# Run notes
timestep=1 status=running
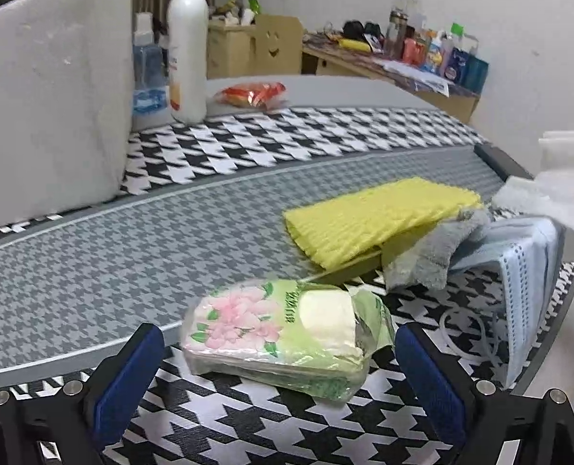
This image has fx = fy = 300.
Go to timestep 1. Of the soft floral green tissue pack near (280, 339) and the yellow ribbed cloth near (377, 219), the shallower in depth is the soft floral green tissue pack.
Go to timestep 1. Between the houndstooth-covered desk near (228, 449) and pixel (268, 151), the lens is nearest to the houndstooth-covered desk near (228, 449).
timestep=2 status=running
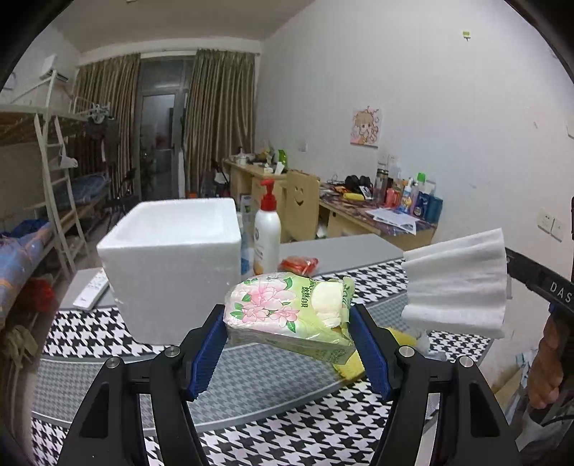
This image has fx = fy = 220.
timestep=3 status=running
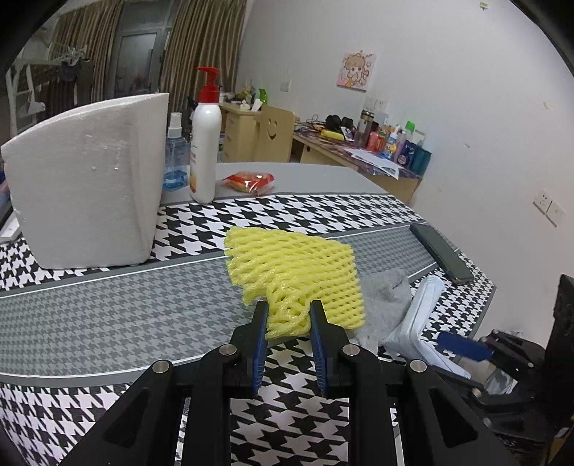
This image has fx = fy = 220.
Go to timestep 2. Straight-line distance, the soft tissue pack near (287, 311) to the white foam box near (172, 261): 15.9 cm.
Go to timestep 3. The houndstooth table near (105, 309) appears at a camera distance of 14.3 cm.
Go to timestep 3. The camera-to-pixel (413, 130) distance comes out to 100.2 cm.
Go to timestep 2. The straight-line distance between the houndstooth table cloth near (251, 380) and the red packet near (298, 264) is 27.2 cm.
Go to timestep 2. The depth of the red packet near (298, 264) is 46.7 cm.
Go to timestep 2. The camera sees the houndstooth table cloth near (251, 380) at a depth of 23.8 cm.
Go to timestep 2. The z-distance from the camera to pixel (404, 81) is 100.2 cm.
